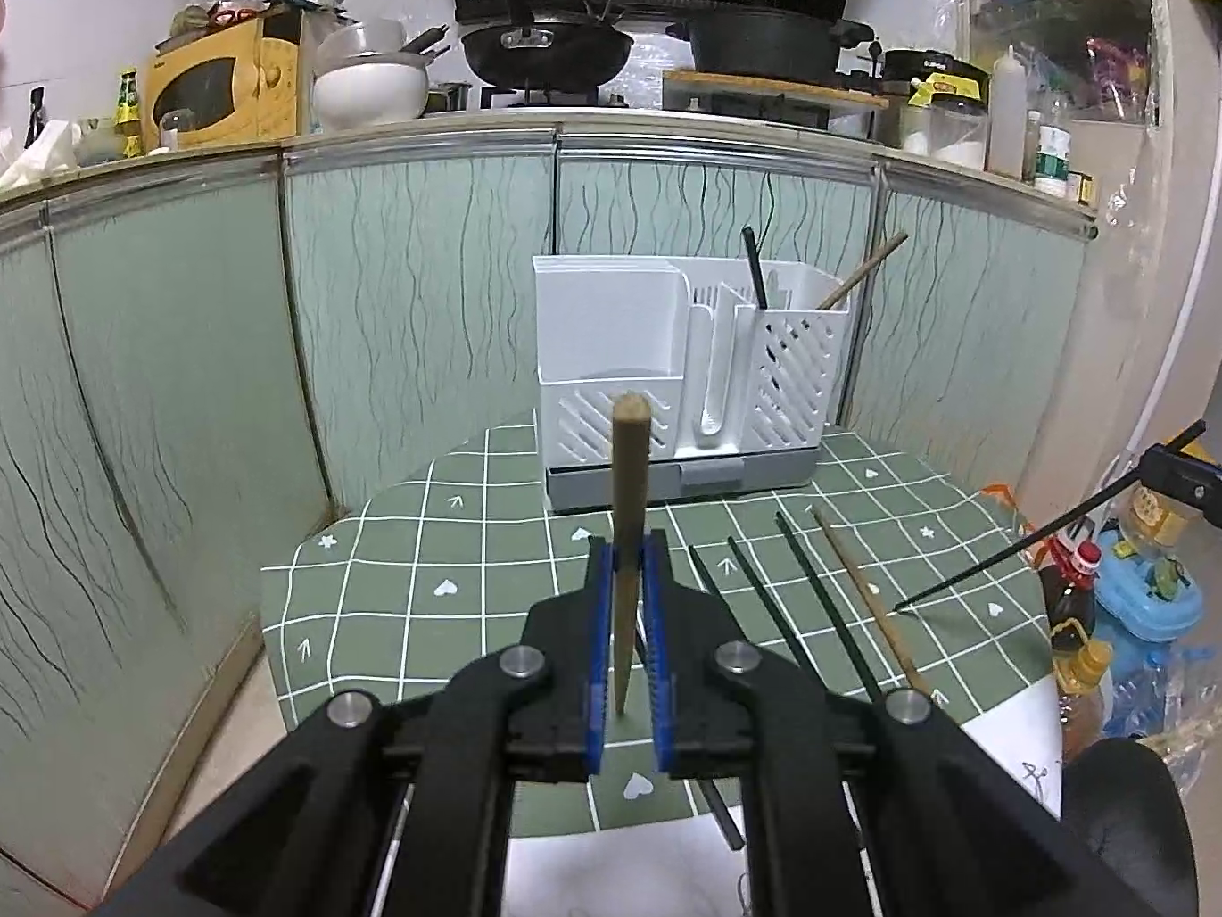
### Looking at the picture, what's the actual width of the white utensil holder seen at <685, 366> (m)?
0.165

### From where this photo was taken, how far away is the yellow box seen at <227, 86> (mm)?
721

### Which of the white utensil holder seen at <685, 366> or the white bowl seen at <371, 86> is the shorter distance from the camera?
white utensil holder

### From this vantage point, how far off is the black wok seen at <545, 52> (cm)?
76.3

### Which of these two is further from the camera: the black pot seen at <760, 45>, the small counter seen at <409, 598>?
black pot

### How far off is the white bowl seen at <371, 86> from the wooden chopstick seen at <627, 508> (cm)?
80.5

